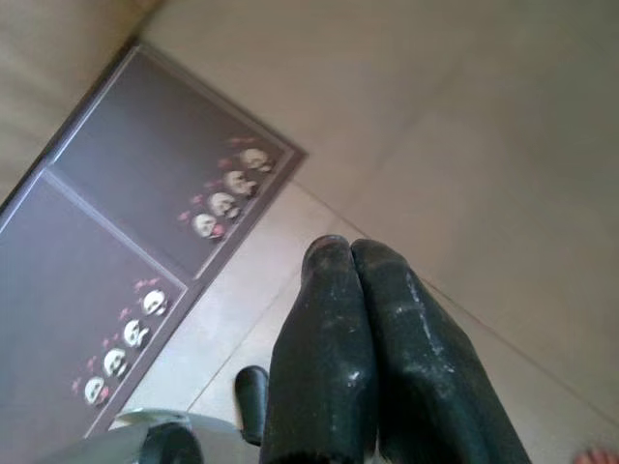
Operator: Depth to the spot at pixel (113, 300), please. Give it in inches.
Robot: 28.7 inches.
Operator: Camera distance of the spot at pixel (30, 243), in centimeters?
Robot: 78.4 centimeters.
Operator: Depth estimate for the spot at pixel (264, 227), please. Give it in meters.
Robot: 0.700 meters.
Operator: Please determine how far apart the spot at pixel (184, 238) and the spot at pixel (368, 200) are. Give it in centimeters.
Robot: 34.1 centimeters.
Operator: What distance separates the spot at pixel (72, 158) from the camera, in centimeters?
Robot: 79.8 centimeters.
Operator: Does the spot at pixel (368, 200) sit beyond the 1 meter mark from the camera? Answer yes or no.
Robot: No.
